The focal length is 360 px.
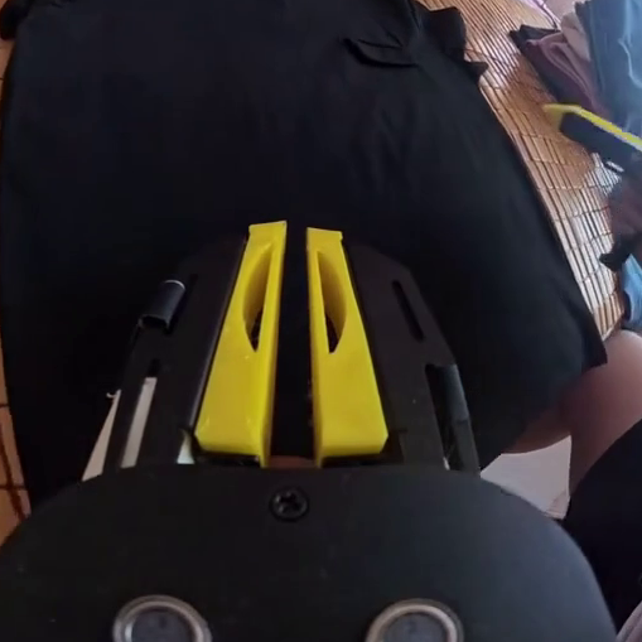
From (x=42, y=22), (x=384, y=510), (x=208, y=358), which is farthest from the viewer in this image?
(x=42, y=22)

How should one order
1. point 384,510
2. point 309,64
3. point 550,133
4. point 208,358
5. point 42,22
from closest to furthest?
point 384,510, point 208,358, point 42,22, point 309,64, point 550,133

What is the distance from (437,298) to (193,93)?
22.3 cm

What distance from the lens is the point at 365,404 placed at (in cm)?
7.4

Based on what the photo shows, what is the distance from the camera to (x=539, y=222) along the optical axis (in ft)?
1.12

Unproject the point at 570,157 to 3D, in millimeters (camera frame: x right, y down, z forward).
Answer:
(405, -231, 443)

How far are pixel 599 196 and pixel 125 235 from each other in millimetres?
664

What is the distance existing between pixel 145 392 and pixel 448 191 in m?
0.28

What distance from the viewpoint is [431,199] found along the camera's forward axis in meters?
0.27

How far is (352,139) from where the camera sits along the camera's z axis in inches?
9.63

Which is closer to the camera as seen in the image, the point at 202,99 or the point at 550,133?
the point at 202,99

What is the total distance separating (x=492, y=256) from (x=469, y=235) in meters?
0.03

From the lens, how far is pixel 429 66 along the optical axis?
0.32 m

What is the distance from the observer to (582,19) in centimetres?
36.0

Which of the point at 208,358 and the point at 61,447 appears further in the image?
the point at 61,447

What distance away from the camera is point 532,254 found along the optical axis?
322 millimetres

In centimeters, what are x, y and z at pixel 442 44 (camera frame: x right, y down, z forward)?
(16.4, -33.9, 34.5)

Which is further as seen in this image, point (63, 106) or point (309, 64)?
point (309, 64)

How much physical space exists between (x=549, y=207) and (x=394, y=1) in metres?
0.33

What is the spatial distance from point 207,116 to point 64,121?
0.09m

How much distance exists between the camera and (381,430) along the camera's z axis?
71mm

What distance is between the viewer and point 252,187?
0.20m

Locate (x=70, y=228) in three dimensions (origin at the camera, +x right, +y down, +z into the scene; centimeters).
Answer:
(-13.1, -4.0, 15.2)
